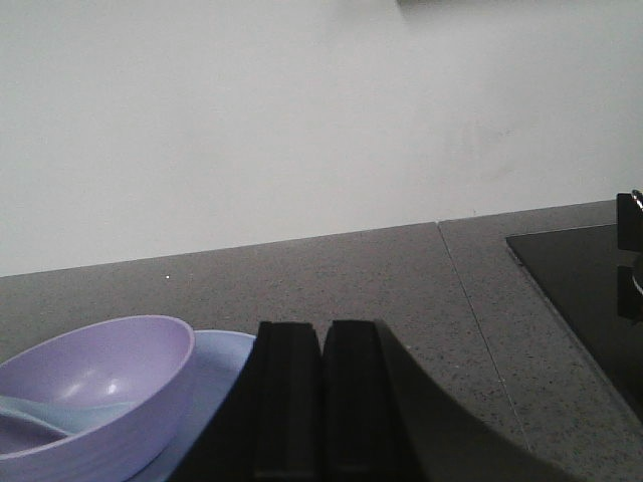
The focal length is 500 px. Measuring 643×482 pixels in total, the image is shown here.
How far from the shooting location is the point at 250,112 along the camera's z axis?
63.3cm

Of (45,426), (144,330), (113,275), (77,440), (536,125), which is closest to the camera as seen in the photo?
(77,440)

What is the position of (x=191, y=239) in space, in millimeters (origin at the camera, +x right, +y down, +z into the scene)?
(-182, 21, 690)

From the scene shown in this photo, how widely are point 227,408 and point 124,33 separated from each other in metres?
0.65

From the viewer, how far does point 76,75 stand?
0.65m

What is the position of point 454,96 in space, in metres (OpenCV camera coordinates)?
(0.159, -0.154, 0.602)

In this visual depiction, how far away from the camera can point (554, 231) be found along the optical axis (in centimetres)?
54.9

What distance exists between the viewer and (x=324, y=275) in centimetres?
53.2

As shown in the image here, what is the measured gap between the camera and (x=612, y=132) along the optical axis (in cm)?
59.4

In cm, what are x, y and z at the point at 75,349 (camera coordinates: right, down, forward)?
(-16.6, 8.5, 33.7)

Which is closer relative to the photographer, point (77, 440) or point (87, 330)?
point (77, 440)

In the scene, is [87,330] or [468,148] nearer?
[87,330]

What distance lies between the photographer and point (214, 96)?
63.2 cm

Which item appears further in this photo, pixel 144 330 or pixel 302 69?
pixel 302 69

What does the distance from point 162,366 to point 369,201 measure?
1.237 ft

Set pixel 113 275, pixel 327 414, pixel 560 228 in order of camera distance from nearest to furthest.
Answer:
1. pixel 327 414
2. pixel 560 228
3. pixel 113 275

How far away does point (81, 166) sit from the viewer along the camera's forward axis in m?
0.68

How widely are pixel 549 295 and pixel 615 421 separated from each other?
0.478ft

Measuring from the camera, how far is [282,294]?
502 millimetres

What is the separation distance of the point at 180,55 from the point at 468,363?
19.74 inches

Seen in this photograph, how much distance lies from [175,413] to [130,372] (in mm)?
92

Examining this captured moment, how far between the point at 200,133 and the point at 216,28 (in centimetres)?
12.9

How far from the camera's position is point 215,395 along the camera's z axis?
334 mm
